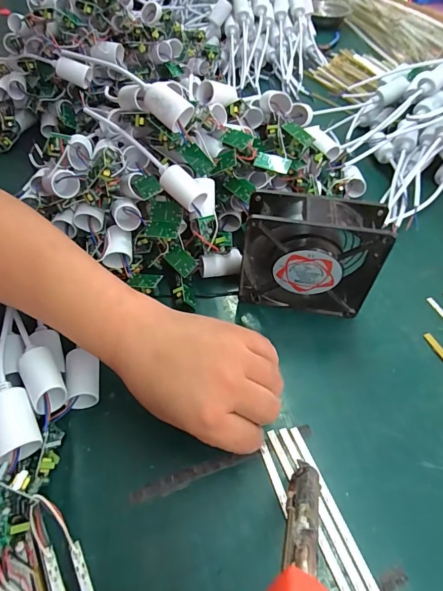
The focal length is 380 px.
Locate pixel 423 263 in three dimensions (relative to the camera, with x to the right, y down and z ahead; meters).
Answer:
(0.230, -0.042, 0.439)

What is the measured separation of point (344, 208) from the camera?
317 mm

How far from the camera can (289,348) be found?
14.39 inches

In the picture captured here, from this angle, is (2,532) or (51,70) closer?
(2,532)

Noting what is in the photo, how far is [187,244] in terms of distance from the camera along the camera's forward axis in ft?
1.33

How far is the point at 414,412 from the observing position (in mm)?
338

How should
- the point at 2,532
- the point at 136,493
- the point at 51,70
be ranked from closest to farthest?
the point at 2,532, the point at 136,493, the point at 51,70

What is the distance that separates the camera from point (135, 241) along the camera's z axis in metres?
0.40

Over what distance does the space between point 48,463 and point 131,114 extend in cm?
31.6

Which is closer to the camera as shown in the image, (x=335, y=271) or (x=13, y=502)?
(x=13, y=502)

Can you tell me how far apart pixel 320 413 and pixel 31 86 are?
59.9 centimetres

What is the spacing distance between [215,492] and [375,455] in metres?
0.13

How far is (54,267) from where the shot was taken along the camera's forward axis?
27.7cm

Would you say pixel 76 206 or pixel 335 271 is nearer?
pixel 335 271

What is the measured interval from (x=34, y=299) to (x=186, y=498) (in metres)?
0.19

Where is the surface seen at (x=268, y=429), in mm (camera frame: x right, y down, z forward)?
(37, 103, 323)

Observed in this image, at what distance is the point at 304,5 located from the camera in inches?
28.61

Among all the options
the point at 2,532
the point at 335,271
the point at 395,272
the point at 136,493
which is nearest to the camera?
the point at 2,532

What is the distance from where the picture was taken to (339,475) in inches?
12.23

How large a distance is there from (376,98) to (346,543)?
0.57m

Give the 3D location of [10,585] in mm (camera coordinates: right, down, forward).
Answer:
(-128, 170, 248)

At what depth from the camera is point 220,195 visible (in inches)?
16.14

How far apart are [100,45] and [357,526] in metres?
0.63
